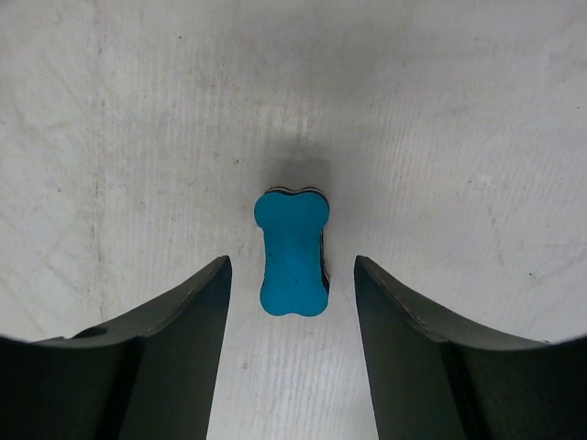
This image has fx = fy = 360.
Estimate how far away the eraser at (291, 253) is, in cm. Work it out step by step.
Actual size ≈ 7.0 cm
Opposite edges: (291, 191), (291, 313)
Size in pixels = 313 - 191 = 122 px
Depth = focal length * actual size / size in pixels = 360 * 7.0 / 122 = 20.7 cm
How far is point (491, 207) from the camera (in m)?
0.20
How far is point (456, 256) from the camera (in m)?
0.21
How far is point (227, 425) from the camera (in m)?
0.26
